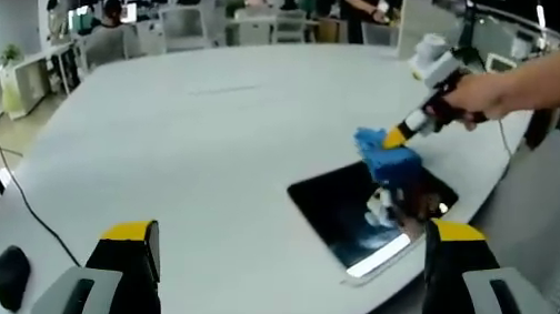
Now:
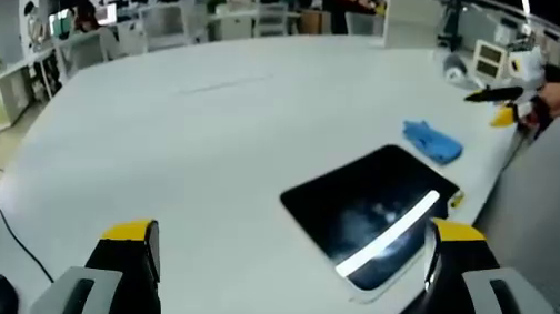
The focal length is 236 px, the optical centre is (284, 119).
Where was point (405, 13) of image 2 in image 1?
[419, 25]
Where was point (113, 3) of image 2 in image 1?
[133, 3]
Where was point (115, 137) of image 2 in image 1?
[135, 128]
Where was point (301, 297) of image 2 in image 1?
[300, 278]
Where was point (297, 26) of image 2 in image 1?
[314, 33]
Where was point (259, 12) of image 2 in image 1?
[277, 18]
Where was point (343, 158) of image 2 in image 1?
[349, 158]
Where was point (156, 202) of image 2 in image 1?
[173, 187]
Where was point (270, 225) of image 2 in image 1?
[277, 213]
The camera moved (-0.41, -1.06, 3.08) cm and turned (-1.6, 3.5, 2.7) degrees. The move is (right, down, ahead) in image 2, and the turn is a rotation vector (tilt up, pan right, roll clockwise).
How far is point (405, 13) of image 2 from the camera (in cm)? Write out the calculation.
In image 1: (419, 25)
Lens distortion: too large to triangulate
Depth by eye: about 110.8 cm
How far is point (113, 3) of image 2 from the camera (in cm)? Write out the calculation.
In image 1: (133, 3)
Lens distortion: too large to triangulate
Depth by eye: about 203.0 cm
